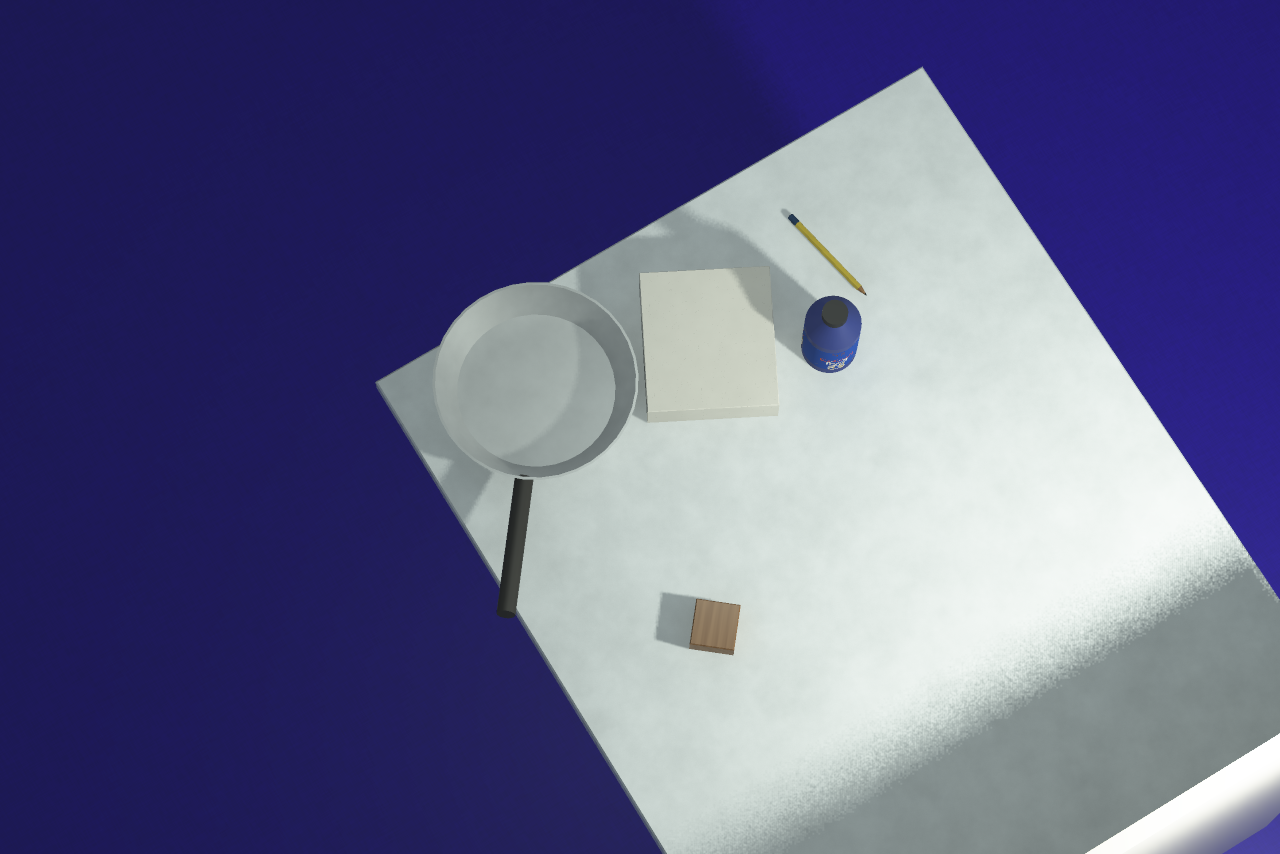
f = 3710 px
Query: I want the one farther from the camera, the surface at (x=1067, y=634) or the surface at (x=239, y=687).
Result: the surface at (x=239, y=687)
Query: The box at pixel (x=708, y=344) — depth, in meters?
Result: ~4.33 m
Query: How far does the pencil at pixel (x=826, y=253) sit from the bottle at pixel (x=831, y=334), in meters?
Result: ~0.17 m
